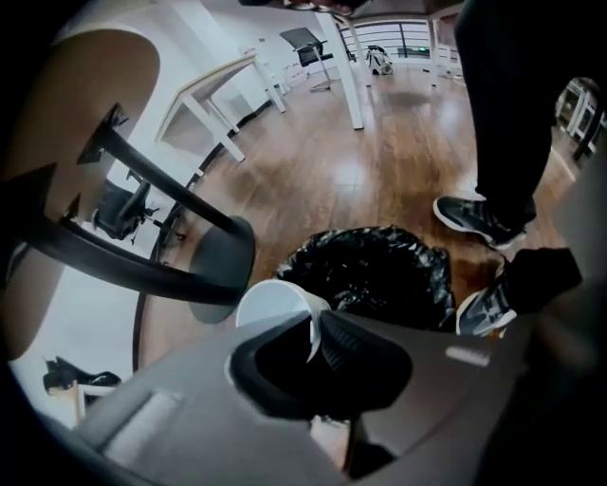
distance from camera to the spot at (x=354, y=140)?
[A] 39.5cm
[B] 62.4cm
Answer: B
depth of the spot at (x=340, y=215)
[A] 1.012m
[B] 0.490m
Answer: B
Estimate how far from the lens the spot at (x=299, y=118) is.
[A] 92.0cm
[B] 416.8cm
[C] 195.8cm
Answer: A
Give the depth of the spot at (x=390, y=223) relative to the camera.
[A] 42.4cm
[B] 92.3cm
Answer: A
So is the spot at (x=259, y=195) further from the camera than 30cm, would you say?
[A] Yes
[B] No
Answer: A
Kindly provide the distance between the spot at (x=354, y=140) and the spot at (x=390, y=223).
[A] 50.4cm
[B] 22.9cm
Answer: A
